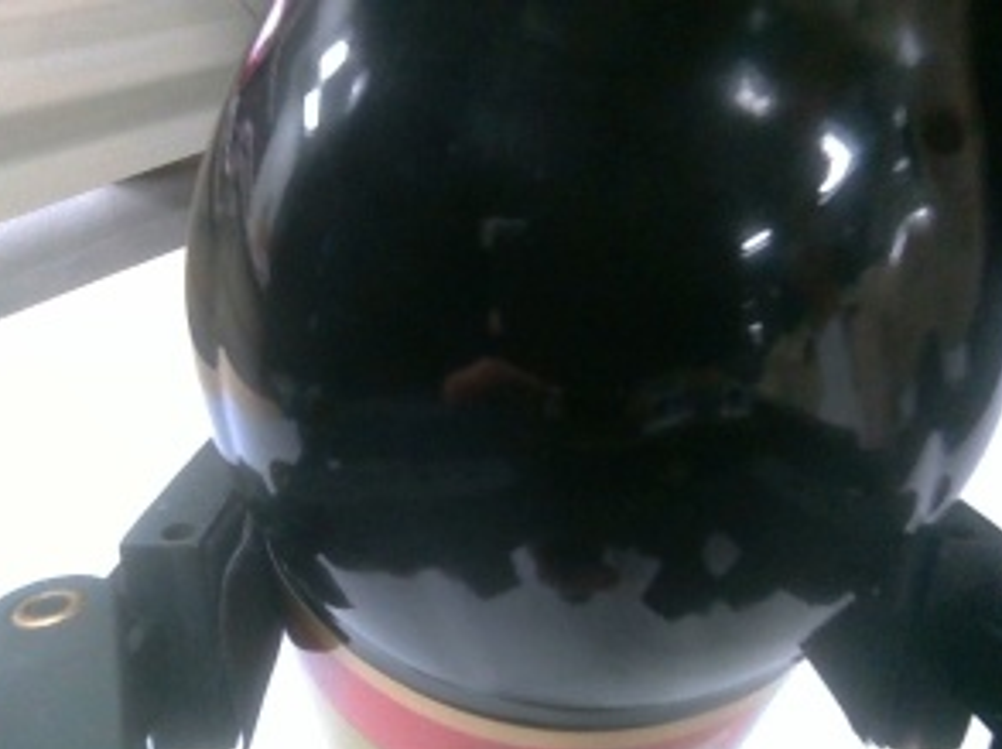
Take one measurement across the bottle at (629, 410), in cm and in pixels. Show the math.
Actual span ≈ 6.4 cm
Edges: (213, 410), (996, 410)
Span in pixels = 996 − 213 = 783 px
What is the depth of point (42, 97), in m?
1.265
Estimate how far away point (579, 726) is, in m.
0.071
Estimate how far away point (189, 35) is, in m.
1.448
